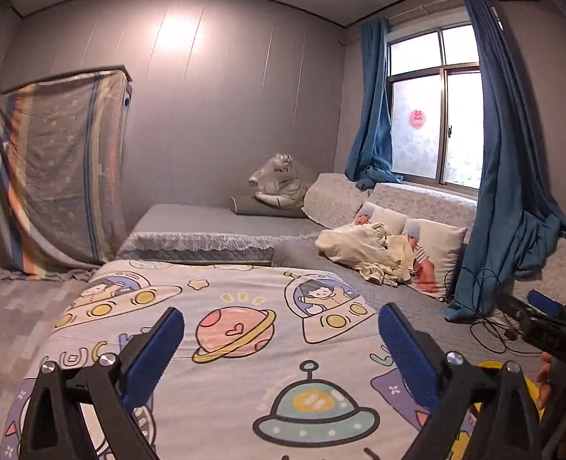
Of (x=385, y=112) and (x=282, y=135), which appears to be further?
(x=282, y=135)

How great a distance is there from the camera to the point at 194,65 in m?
1.875

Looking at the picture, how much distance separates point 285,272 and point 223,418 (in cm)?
49.8

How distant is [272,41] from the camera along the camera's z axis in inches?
81.90

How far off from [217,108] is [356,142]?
1346 mm

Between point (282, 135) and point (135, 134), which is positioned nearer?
point (135, 134)

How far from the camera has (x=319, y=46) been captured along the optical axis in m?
2.284

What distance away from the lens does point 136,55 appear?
1602 mm

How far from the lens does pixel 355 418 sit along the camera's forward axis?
24.7cm

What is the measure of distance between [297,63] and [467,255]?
250.1 cm

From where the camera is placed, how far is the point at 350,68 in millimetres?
2374

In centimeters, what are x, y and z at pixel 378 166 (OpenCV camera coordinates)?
(82.7, -55.1, 194.3)

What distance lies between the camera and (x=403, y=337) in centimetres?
8.7

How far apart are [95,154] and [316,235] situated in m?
1.785

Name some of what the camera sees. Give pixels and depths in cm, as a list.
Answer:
- cartoon-print bedspread (241, 367): 33.6 cm

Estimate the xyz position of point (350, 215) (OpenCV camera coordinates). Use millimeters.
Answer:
(524, -111, 1845)

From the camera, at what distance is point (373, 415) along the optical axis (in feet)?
0.815

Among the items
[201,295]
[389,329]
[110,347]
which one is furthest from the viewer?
[201,295]
